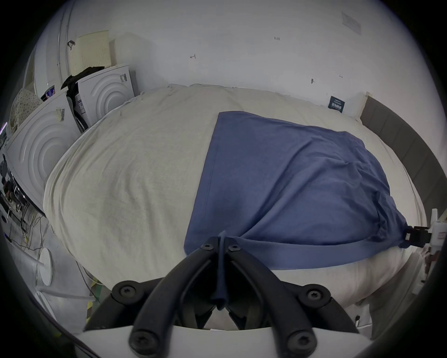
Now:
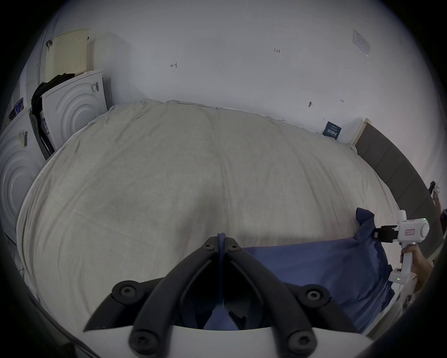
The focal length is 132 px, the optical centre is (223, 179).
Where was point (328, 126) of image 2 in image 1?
[332, 100]
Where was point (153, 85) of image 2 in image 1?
[176, 74]
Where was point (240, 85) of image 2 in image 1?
[250, 68]
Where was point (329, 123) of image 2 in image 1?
[332, 97]
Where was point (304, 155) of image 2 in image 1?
[304, 112]
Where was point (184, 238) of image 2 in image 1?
[220, 133]
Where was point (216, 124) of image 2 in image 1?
[234, 94]
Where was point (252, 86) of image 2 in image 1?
[260, 68]
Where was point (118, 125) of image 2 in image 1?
[155, 99]
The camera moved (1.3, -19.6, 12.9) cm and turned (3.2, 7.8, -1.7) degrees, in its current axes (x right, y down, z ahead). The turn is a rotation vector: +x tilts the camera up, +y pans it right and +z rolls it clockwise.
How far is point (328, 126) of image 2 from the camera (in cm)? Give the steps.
Match in image 1: (332, 100)
Lens distortion: too large to triangulate
Depth ~ 80.2 cm
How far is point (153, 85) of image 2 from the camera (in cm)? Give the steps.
Match in image 1: (176, 74)
Lens distortion: too large to triangulate
Depth ~ 72.1 cm
